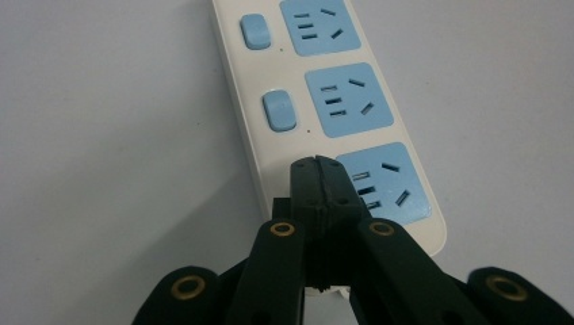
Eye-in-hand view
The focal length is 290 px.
The point at (525,168) is at a depth of 173 mm.
The point at (138,146) appears at a camera distance of 143 mm.
From the lens, the point at (260,33) is about 137 mm away.
Measured point to point, the point at (260,33) and the point at (80,294) are 138 mm apart.
The point at (358,190) lies at roughly 124 mm from the camera.
Comparing the point at (80,294) and the point at (215,57), the smaller distance from the camera belongs to the point at (80,294).
The point at (356,119) has a depth from the camera of 134 mm.
A straight line from the point at (525,168) to the point at (358,190) would be 122 mm long.
